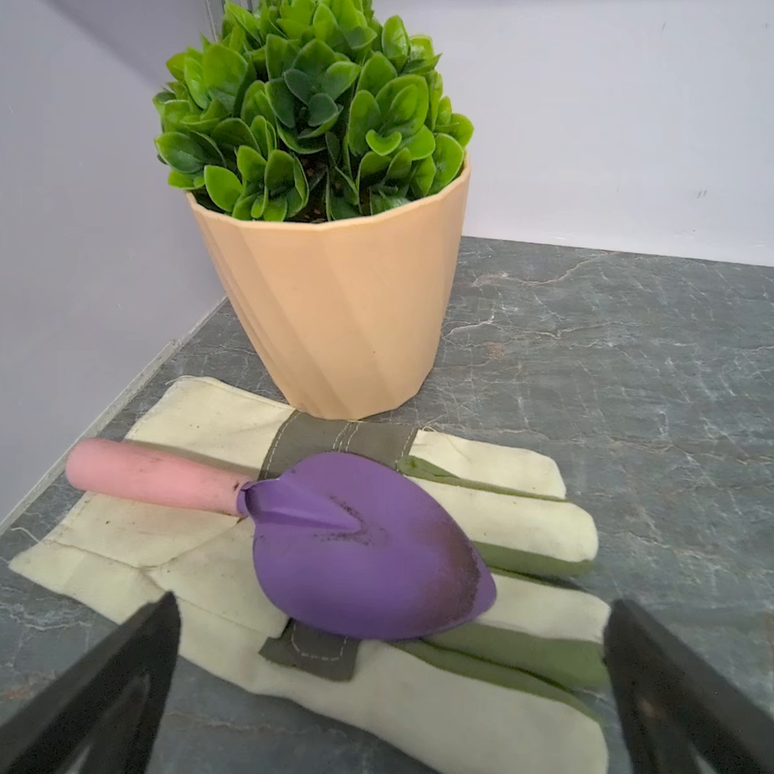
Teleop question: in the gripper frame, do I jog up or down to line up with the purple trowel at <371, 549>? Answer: down
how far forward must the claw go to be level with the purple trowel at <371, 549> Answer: 6.8 cm
